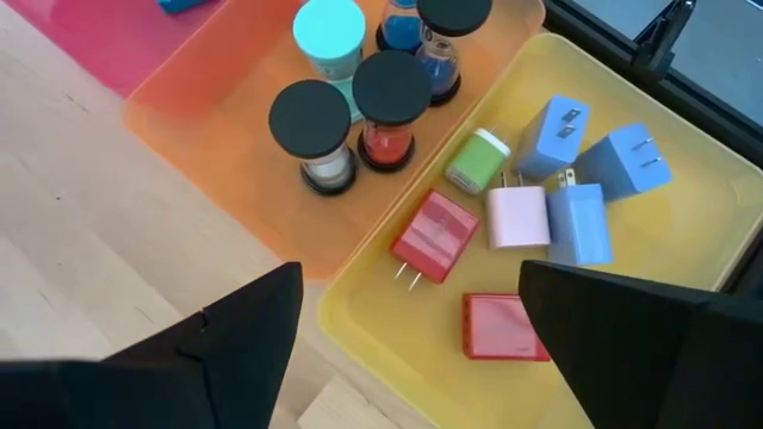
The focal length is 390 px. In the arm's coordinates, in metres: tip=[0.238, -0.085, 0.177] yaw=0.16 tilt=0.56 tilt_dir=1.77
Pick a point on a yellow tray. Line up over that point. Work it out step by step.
Yellow tray: pixel (668, 142)
Going straight down, the gripper lands at: (400, 289)
Error right in the picture: about 0.192 m
Error up in the picture: about 0.102 m
Picture right, in the arm's axes = (cos(yaw), sin(yaw)) = (cos(0.16), sin(0.16)) = (0.987, 0.159)
Picture up, in the arm's axes = (-sin(yaw), cos(yaw)) = (-0.159, 0.987)
Move = error right * picture right + error up * picture up = 0.192 * (0.987, 0.159) + 0.102 * (-0.159, 0.987) = (0.173, 0.131) m
Goal = tip + move = (0.238, -0.085) + (0.173, 0.131) = (0.411, 0.046) m
Distance to move = sqrt(0.173^2 + 0.131^2) = 0.217 m
Lined up already (within 0.02 m)? 0.217 >= 0.02, so no
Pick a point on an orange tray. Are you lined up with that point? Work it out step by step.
Orange tray: pixel (179, 101)
Going straight down, the gripper lands at: (400, 289)
Error right in the picture: about -0.166 m
Error up in the picture: about 0.138 m
Picture right, in the arm's axes = (cos(yaw), sin(yaw)) = (cos(0.16), sin(0.16)) = (0.987, 0.159)
Picture up, in the arm's axes = (-sin(yaw), cos(yaw)) = (-0.159, 0.987)
Move = error right * picture right + error up * picture up = -0.166 * (0.987, 0.159) + 0.138 * (-0.159, 0.987) = (-0.186, 0.110) m
Goal = tip + move = (0.238, -0.085) + (-0.186, 0.110) = (0.052, 0.025) m
Distance to move = sqrt((-0.186)^2 + 0.110^2) = 0.216 m
Lined up (within 0.02 m)? 0.216 >= 0.02, so no
